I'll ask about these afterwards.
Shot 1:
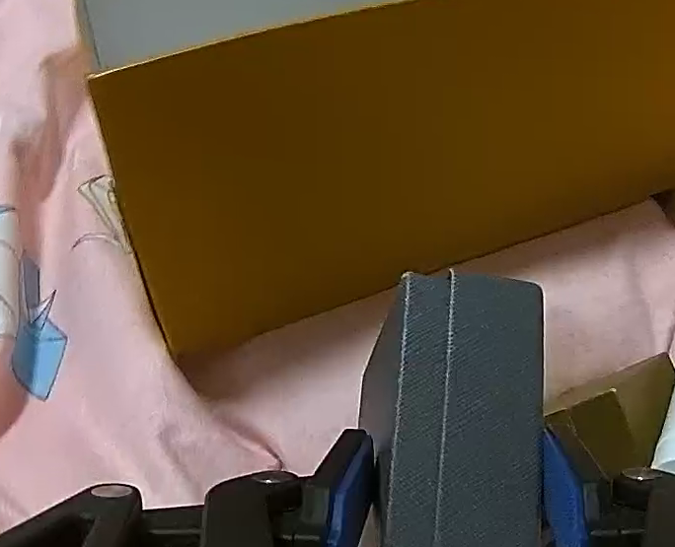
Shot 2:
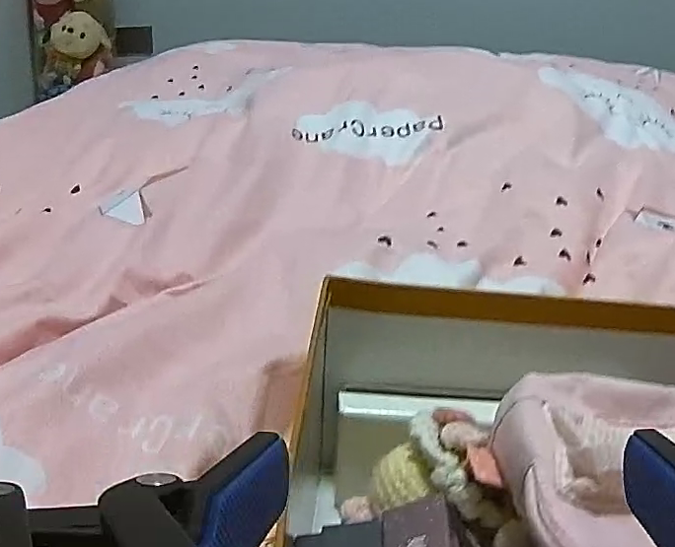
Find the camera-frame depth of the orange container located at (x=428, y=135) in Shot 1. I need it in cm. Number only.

25.0

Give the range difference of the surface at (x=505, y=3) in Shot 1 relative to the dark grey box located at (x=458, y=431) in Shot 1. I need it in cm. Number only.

9.7

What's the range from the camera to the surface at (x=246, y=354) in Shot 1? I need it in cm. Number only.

27.7

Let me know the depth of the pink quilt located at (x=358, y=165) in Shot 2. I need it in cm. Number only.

73.5

